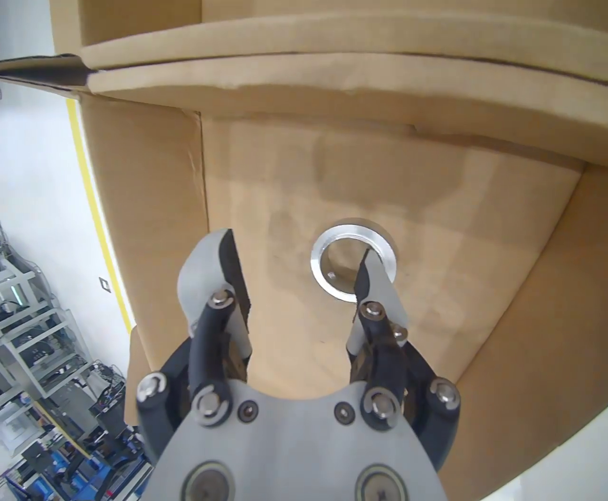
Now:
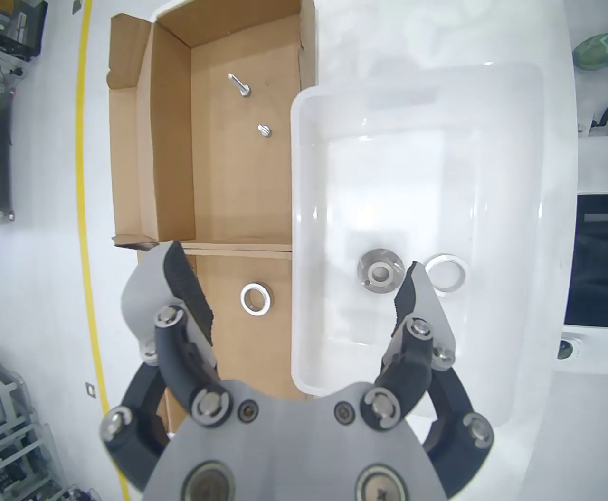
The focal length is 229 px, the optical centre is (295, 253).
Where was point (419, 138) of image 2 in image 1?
out of view
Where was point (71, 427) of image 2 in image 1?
[91, 314]
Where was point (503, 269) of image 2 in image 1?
out of view
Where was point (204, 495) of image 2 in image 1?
on the gripper
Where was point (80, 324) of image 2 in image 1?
[85, 220]
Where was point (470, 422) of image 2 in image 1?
on the gripper
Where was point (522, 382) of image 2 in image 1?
out of view
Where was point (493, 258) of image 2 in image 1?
out of view
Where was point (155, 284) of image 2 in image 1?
moved
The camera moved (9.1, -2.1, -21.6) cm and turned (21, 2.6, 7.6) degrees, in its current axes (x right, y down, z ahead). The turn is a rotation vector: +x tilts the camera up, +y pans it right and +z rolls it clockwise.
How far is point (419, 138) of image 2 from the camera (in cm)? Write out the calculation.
Same point in image 1: out of view, so can't triangulate
Depth ≈ 25.7 cm
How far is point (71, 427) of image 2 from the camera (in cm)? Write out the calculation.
Same point in image 1: (91, 314)
Lens distortion: too large to triangulate
Depth ≈ 194.9 cm
